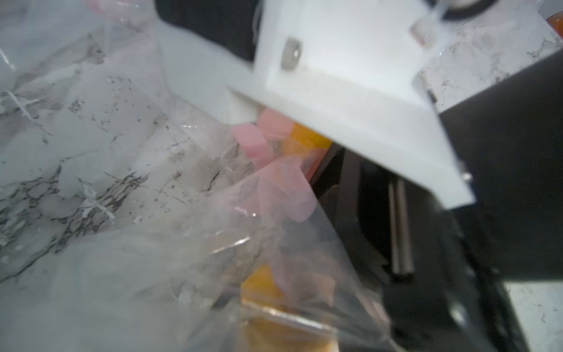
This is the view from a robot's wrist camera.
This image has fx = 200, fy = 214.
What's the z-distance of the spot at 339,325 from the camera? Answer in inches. 2.5 inches
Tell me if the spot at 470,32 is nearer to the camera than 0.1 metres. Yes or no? no
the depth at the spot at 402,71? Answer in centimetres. 5.2 centimetres
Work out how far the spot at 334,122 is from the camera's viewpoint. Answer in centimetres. 4.7 centimetres
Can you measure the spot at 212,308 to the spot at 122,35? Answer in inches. 8.8 inches
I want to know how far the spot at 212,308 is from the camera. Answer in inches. 5.7 inches
